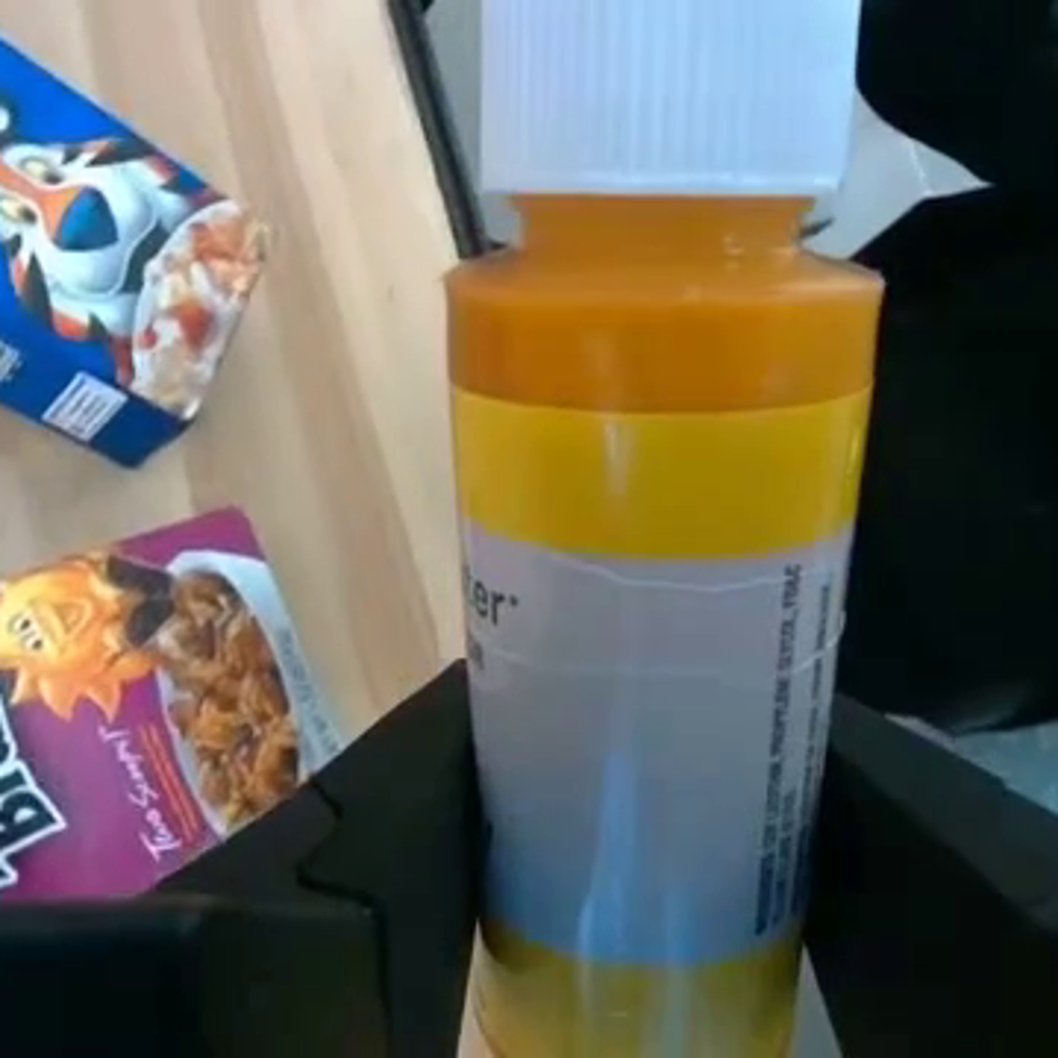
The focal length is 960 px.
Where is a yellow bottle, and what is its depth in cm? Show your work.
Location: (656, 559)
Endpoints: (462, 529), (850, 529)
Apparent size = 850 - 462 = 388 px
Physical size: about 3.0 cm
Distance from the camera = focal length * physical size / apparent size = 960 * 3.0 / 388 = 7.4 cm
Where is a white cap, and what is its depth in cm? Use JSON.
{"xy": [665, 95], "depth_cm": 6.1}
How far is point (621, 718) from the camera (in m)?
0.072
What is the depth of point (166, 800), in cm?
21.4
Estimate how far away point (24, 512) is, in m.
0.251
